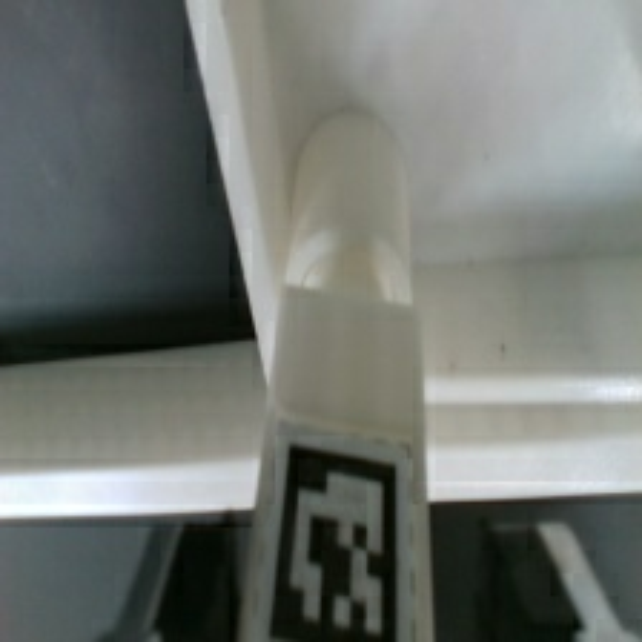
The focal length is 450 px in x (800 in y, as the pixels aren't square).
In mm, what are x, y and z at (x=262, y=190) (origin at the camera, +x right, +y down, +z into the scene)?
(-15, -17, 108)

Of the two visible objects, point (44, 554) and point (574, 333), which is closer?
point (574, 333)

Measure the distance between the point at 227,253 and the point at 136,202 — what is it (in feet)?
0.098

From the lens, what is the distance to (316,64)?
11.8cm

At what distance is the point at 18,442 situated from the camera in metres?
0.175

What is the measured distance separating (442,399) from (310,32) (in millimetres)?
70

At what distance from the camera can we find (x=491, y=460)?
0.490 feet

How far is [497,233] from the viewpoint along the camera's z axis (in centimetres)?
14.0

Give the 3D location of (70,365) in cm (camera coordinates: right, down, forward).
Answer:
(-10.3, 1.1, 18.4)

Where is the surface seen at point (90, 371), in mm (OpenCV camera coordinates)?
(-94, 12, 182)

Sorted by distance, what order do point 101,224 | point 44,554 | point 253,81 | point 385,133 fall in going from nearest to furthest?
point 253,81 → point 385,133 → point 101,224 → point 44,554

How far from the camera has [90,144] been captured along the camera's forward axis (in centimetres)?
13.7

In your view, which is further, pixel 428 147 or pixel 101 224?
pixel 101 224

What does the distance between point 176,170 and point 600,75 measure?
118 millimetres

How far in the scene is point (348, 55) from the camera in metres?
0.116

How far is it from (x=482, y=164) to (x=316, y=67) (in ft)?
0.163

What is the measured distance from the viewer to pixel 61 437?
0.566 ft

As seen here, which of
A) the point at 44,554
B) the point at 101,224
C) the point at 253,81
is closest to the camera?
the point at 253,81

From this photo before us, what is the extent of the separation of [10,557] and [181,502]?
168 millimetres

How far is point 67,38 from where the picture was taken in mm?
121

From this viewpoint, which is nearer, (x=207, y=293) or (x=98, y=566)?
(x=207, y=293)

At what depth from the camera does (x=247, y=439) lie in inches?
6.27

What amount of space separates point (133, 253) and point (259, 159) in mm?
71
